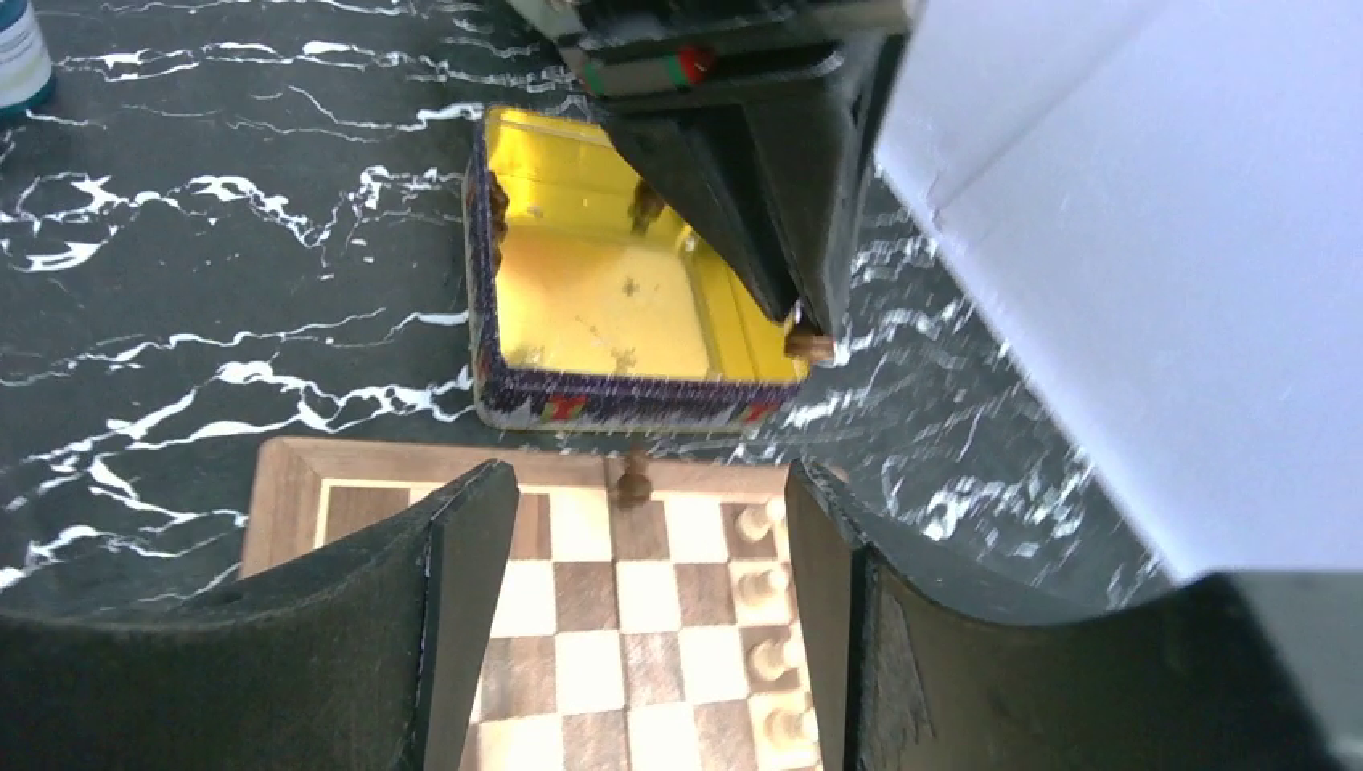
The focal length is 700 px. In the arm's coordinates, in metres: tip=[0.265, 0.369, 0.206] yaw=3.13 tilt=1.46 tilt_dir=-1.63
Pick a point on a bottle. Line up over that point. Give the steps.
Bottle: pixel (36, 89)
Going straight down, the gripper lands at: (485, 660)
Offset right in the image ≈ -0.240 m
Offset up in the image ≈ 0.229 m
Image right, in the arm's axes = (cos(yaw), sin(yaw)) = (cos(3.13), sin(3.13)) = (-1.000, 0.012)
Image up, in the arm's axes = (-sin(yaw), cos(yaw)) = (-0.012, -1.000)
Move = offset right · image right + offset up · image up = -0.240 · (-1.000, 0.012) + 0.229 · (-0.012, -1.000) = (0.237, -0.232) m
Goal = tip + move = (0.265, 0.369) + (0.237, -0.232) = (0.502, 0.137) m
Length of the move = √(0.237² + (-0.232)²) = 0.332 m
Lined up already (within 0.02 m)? 0.332 ≥ 0.02, so no
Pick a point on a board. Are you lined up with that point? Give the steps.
Board: pixel (645, 678)
Going straight down, the gripper lands at: (485, 660)
Offset right in the image ≈ 0.063 m
Offset up in the image ≈ -0.008 m
Image right, in the arm's axes = (cos(yaw), sin(yaw)) = (cos(3.13), sin(3.13)) = (-1.000, 0.012)
Image up, in the arm's axes = (-sin(yaw), cos(yaw)) = (-0.012, -1.000)
Move = offset right · image right + offset up · image up = 0.063 · (-1.000, 0.012) + (-0.008) · (-0.012, -1.000) = (-0.063, 0.009) m
Goal = tip + move = (0.265, 0.369) + (-0.063, 0.009) = (0.202, 0.378) m
Length of the move = √((-0.063)² + 0.009²) = 0.064 m
Lined up (within 0.02 m)? 0.064 ≥ 0.02, so no
